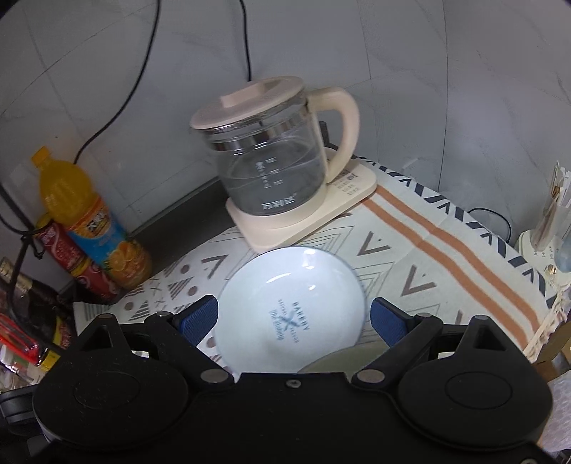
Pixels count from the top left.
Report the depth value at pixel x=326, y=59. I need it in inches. 17.4 in
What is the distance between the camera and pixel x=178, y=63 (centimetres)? 31.7 cm
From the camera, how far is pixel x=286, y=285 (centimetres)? 32.4 cm
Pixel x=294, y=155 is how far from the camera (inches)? 11.9 in
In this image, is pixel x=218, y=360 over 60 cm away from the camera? No
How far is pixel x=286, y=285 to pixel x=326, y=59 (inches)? 17.1 in
